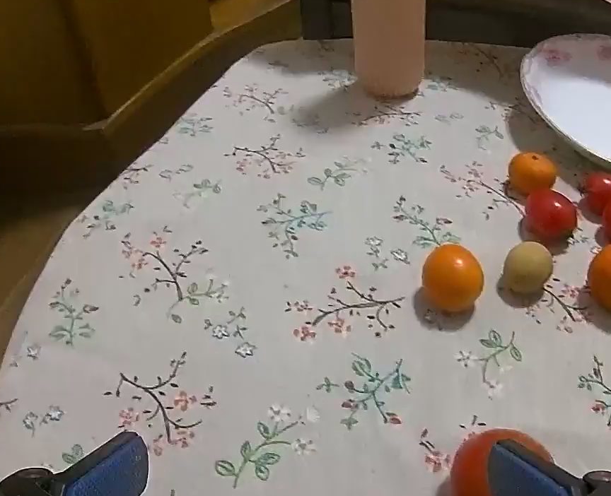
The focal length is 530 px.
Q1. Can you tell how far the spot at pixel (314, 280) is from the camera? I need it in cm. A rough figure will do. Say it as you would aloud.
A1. Twenty-nine centimetres.

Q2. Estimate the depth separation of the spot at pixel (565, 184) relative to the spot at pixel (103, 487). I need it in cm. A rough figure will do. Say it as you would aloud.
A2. Twenty-three centimetres.

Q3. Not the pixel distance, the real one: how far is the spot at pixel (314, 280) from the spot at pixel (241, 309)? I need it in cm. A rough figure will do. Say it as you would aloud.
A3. Four centimetres.

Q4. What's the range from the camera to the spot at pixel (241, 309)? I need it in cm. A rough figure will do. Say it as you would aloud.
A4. Twenty-eight centimetres.

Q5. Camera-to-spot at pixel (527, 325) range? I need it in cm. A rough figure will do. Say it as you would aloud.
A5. Twenty-six centimetres.

